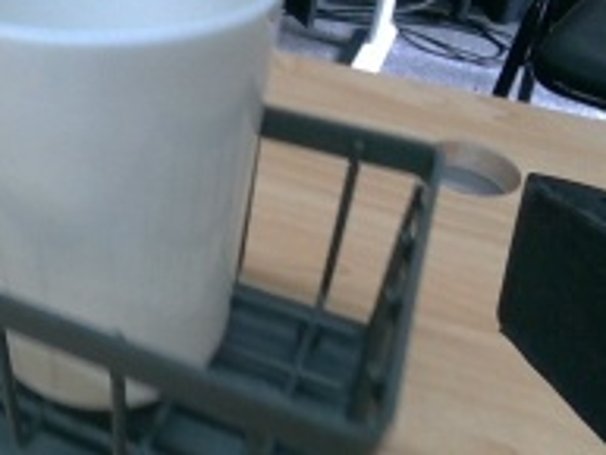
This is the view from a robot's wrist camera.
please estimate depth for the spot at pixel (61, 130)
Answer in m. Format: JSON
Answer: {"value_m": 0.109}
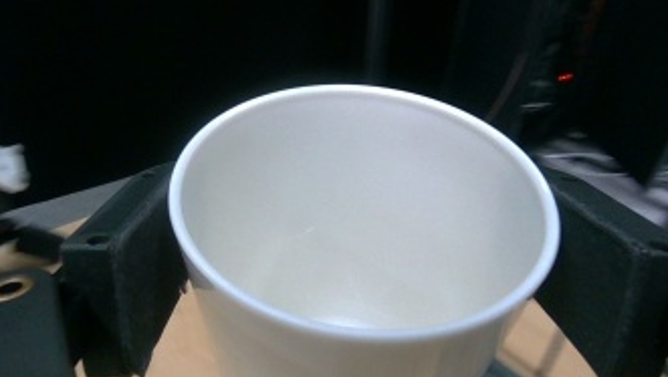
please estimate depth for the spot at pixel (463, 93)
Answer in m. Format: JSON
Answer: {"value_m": 1.422}
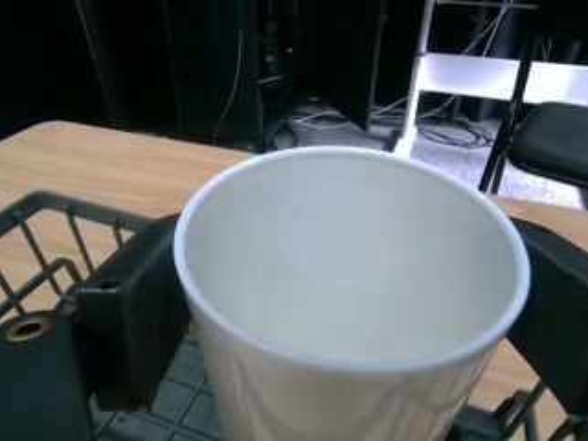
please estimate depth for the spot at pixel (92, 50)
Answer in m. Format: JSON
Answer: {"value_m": 1.192}
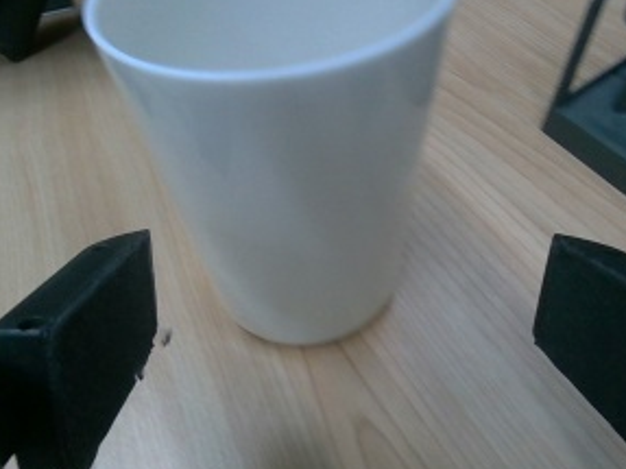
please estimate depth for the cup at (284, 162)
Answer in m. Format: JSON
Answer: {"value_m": 0.089}
